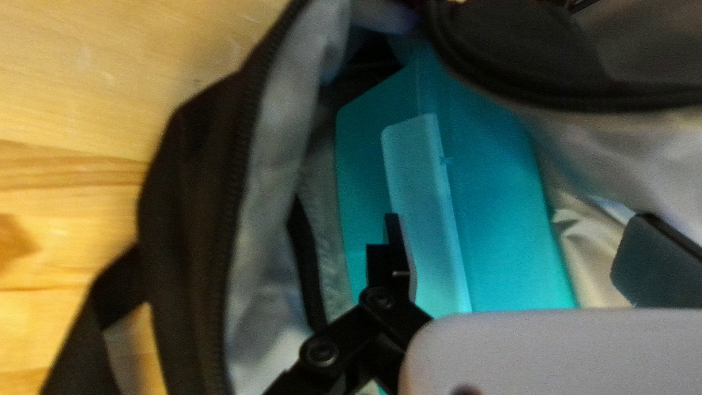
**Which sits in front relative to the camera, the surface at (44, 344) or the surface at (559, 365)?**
surface at (559, 365)

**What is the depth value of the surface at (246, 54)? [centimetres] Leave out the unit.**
22.1

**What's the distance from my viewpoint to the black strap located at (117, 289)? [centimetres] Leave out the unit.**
15.8

